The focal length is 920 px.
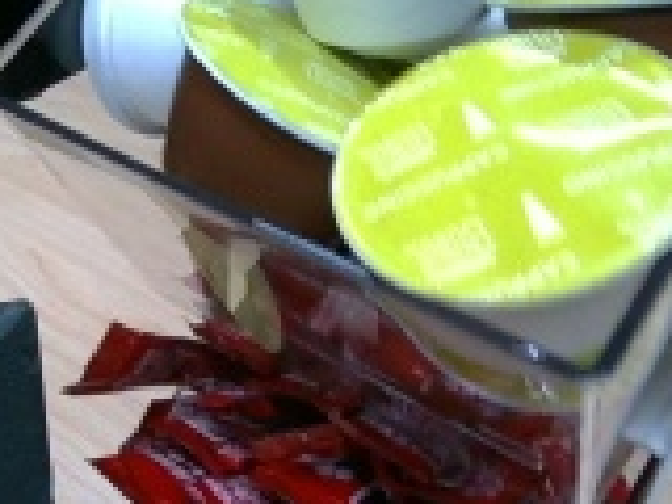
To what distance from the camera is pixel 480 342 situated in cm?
12.0

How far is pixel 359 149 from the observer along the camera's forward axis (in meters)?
0.14

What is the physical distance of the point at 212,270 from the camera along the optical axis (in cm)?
17.8

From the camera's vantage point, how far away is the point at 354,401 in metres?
0.20

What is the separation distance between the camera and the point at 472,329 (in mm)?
119

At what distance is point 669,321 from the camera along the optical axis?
0.15 m

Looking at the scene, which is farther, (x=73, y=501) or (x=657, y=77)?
(x=73, y=501)

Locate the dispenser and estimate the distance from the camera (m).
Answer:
(611, 388), 0.125 m

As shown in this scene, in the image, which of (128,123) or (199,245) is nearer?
(199,245)

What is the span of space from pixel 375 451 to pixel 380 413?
1.7 cm

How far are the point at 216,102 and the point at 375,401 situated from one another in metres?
0.07

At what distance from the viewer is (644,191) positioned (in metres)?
0.12

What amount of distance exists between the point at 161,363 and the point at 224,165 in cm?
9.7

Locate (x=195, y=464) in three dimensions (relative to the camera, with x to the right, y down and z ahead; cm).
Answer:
(-3.7, 5.6, 23.8)

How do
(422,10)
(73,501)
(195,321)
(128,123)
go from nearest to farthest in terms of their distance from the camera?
(422,10), (128,123), (195,321), (73,501)

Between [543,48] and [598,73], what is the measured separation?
0.034ft

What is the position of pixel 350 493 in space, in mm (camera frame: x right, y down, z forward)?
(4, 58, 217)

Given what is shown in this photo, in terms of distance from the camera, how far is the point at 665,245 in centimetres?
11.5
